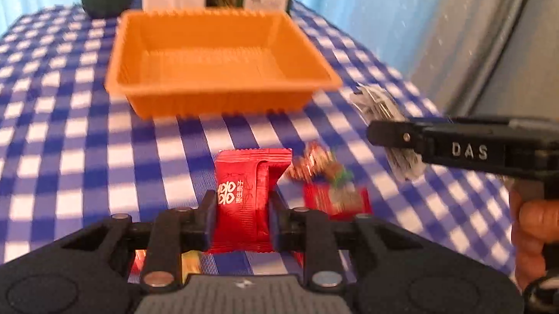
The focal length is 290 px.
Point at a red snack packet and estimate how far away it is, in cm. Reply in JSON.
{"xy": [245, 174], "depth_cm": 14.7}
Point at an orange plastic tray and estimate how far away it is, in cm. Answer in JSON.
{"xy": [205, 61], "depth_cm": 44.4}
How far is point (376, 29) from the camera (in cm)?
92.0
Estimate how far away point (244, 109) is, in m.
0.356
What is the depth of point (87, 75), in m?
0.383
